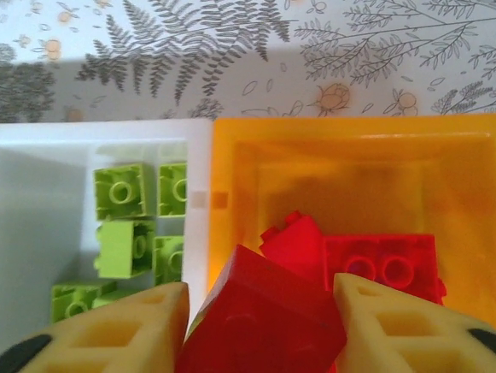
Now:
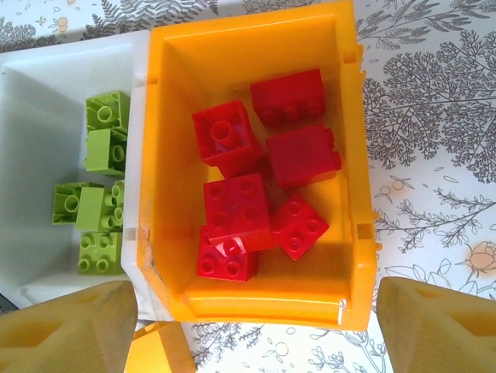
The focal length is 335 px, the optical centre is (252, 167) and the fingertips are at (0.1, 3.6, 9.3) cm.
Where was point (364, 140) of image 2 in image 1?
out of view
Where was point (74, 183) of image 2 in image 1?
[80, 285]
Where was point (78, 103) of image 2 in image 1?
[78, 167]
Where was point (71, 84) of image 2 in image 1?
[71, 152]
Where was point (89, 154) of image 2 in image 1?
[102, 252]
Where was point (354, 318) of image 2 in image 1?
out of view
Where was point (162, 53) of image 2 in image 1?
[232, 160]
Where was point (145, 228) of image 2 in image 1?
out of view
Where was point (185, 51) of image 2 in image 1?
[258, 147]
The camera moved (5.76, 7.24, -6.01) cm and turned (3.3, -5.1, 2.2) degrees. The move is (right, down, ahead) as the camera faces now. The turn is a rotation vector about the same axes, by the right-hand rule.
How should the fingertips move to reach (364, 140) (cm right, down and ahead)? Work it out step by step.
Match in image 1: out of view, so can't triangulate
Depth ≈ 16.2 cm
Right of the camera = (x − centre x) × depth ÷ focal length = (364 − 252) × 16.2 ÷ 335 = 5.4 cm
Down from the camera = (y − centre y) × depth ÷ focal length = (140 − 167) × 16.2 ÷ 335 = -1.3 cm
Offset = (right, down, depth) − fingertips = (5.4, -1.3, 16.2) − (0.1, 3.6, 9.3) = (5.3, -4.9, 6.9) cm
Would closing now pinch that exact spot? no
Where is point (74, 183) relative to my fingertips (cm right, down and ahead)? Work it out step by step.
Match in image 1: (80, 285)
Lens distortion: small
Without the rotation = (80, 285) rotated by (-3.3, 5.1, -2.2) degrees = (118, 308)
Disparity in y = 308 − 183 = 125 px
Pixels from centre = 308 − 167 = 141 px
Depth = (focal length × move down − pixels from centre × move ahead) ÷ disparity = (335 × 7.24 − 141 × (-6.01)) ÷ 125 = (2425.4 − (-847.41)) ÷ 125 = 3272.81 ÷ 125 = 26.2 cm
Right of the camera ≈ -14.1 cm
Down from the camera ≈ 1.3 cm
Offset = (right, down, depth) − fingertips = (-14.1, 1.3, 26.2) − (0.1, 3.6, 9.3) = (-14.2, -2.3, 16.9) cm
Would closing now pinch that exact spot? no
